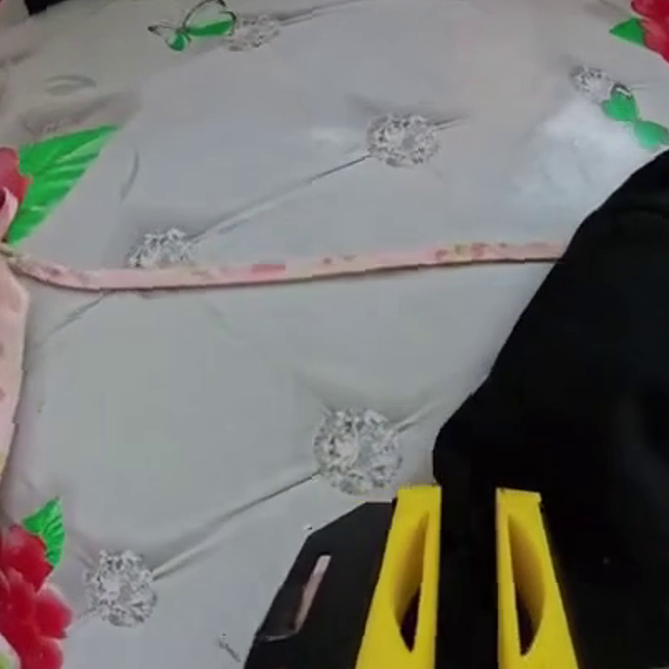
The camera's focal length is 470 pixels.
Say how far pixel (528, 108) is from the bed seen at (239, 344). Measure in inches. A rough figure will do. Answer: 9 inches
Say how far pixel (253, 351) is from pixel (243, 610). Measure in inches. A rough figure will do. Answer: 5 inches
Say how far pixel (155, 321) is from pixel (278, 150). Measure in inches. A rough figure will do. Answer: 5 inches
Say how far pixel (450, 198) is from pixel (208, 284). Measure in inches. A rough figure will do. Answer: 5 inches
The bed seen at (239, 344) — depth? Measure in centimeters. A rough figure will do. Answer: The depth is 24 centimeters.
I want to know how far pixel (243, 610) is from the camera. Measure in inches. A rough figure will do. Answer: About 8 inches.
